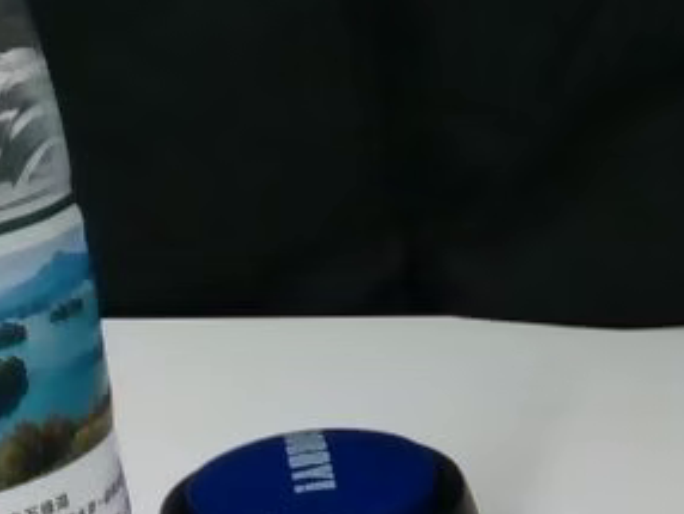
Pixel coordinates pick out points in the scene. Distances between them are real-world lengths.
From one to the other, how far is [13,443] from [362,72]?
36.0cm

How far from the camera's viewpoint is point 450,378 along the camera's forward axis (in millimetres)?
535

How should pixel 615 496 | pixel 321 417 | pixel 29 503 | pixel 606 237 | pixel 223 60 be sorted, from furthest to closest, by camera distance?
pixel 223 60
pixel 606 237
pixel 321 417
pixel 615 496
pixel 29 503

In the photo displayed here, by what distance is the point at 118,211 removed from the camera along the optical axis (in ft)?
2.084

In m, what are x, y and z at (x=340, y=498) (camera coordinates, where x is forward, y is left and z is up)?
(0.349, 0.000, -0.059)

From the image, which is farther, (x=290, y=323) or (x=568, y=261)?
(x=290, y=323)

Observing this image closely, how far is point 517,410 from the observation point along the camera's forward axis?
49.8cm

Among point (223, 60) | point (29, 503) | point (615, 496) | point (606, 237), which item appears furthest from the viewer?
point (223, 60)

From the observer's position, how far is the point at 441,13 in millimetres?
568

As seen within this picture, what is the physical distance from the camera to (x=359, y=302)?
638 mm

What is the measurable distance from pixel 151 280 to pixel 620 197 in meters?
0.213

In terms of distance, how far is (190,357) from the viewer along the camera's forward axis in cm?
59.2

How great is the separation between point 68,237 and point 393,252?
1.206 ft

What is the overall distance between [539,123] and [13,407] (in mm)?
338

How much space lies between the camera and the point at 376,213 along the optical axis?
2.044 ft

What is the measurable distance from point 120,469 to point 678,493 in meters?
0.194

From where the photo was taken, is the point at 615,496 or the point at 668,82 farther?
the point at 668,82

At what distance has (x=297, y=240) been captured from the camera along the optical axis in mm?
630

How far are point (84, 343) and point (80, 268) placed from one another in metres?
0.014

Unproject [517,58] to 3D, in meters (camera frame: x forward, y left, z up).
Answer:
(0.557, -0.067, 0.076)

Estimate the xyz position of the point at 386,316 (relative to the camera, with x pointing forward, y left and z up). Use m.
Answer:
(0.637, -0.019, -0.026)

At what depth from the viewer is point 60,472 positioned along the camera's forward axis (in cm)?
27.0

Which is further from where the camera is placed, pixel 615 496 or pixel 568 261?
pixel 568 261
